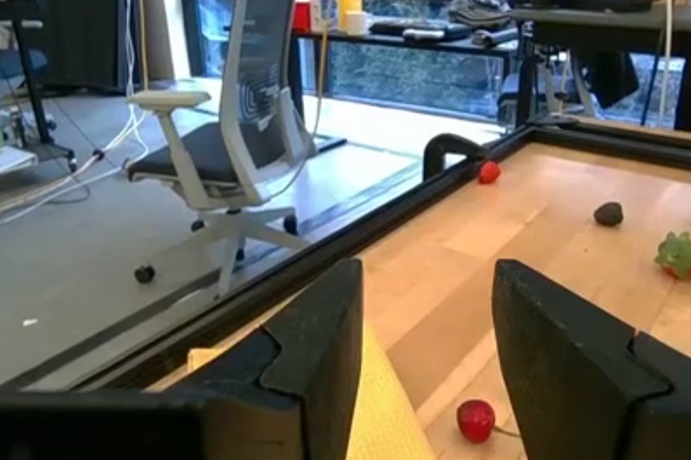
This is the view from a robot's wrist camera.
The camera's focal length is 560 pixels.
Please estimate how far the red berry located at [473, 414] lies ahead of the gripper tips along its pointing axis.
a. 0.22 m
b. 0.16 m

b

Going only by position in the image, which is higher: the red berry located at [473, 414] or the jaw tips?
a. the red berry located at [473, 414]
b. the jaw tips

b

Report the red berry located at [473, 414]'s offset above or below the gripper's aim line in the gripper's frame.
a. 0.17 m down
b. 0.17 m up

a

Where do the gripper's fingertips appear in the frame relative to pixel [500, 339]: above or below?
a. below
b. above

b

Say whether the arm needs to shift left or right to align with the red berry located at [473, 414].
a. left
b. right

b

